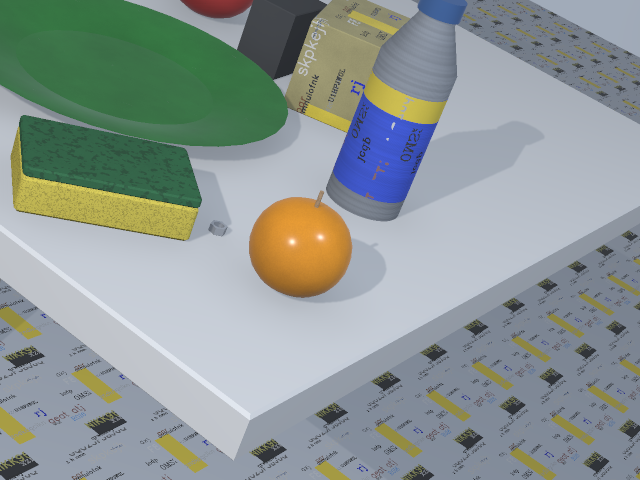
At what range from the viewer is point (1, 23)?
2.933 feet

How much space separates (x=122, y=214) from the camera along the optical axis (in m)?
0.708

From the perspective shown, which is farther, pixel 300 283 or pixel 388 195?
pixel 388 195

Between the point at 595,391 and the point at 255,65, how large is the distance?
175.5cm

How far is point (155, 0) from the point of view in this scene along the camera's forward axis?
1.083 meters

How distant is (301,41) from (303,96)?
7.9 centimetres

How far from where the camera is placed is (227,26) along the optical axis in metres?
1.089

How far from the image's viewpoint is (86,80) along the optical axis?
872 mm

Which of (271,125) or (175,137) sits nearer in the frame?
(175,137)

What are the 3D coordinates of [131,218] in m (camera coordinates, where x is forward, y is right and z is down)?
(0.710, -0.109, -0.012)

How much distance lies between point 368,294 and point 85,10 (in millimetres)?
374

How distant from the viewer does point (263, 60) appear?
100.9 centimetres

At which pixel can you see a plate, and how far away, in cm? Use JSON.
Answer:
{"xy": [136, 73], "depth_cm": 91.5}

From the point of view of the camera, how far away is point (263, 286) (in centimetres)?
71.5

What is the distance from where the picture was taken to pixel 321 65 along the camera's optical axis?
95.0 cm

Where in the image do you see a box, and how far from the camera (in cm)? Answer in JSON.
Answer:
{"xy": [277, 33], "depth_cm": 99.7}

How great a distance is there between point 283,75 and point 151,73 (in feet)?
0.458

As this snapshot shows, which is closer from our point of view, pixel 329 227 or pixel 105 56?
pixel 329 227

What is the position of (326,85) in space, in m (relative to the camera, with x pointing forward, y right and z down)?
(0.955, 0.005, -0.120)
